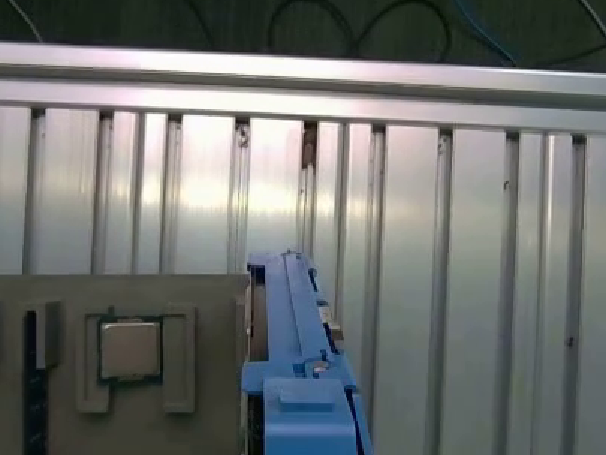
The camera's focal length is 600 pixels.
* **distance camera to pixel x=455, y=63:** 126.0 cm
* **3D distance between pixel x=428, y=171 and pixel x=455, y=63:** 97.9 cm
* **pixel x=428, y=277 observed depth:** 35.5 cm
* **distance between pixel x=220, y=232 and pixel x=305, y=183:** 5.9 cm
